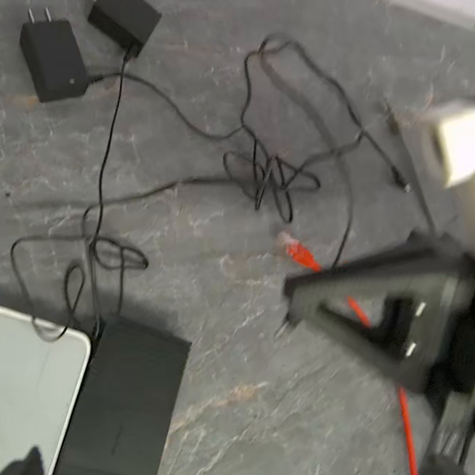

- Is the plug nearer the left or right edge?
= left
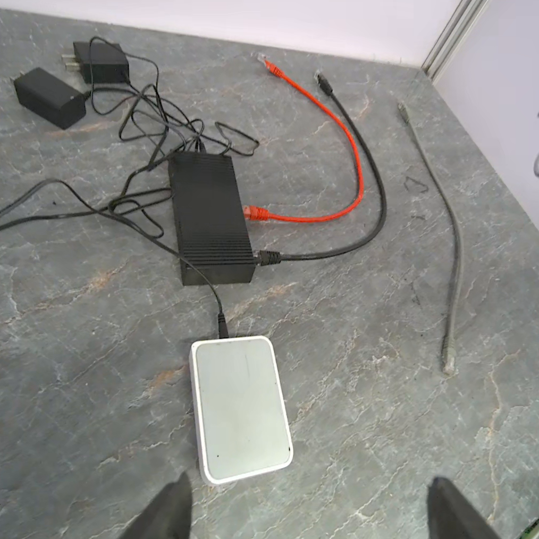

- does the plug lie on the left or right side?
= left
